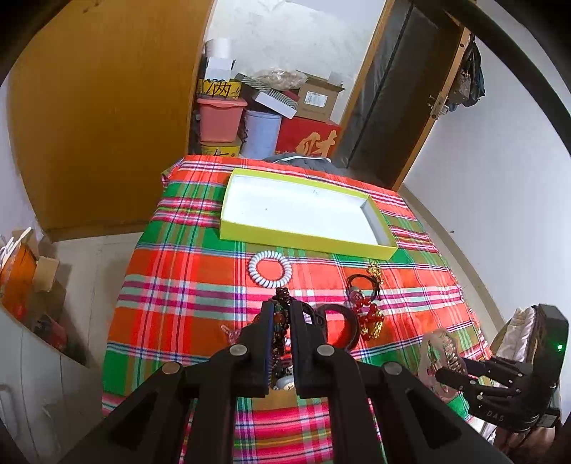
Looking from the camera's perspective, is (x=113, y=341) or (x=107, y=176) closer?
(x=113, y=341)

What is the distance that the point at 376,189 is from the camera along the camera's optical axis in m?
0.544

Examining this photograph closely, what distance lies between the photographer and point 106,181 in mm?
593

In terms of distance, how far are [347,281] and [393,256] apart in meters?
0.131

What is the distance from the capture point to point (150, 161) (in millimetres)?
628

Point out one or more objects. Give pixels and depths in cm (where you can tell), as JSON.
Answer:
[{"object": "white cabinet", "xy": [36, 375]}, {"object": "yellow-rimmed white tray", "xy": [387, 248], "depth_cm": 32.0}, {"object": "dark beaded bracelet", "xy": [280, 327]}, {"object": "wooden wardrobe", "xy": [107, 107]}, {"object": "white coil band", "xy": [270, 268]}]

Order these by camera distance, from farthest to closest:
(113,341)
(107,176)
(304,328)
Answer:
(107,176) → (113,341) → (304,328)

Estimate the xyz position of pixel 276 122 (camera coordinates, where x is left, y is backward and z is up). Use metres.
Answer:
(0.036, -0.953, 0.627)

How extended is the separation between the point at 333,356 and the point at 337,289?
0.217 meters

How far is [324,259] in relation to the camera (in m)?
0.313

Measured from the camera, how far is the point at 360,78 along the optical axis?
1.043m

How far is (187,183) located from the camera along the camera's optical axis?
0.358 m

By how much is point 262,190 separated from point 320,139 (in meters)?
1.009

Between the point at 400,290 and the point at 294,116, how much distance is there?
105.7 centimetres

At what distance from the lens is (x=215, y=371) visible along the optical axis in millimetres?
62

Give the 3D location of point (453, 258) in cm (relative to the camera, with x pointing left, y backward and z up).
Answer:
(-145.8, -146.2, -7.8)

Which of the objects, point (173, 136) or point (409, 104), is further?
point (409, 104)

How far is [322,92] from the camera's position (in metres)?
0.959
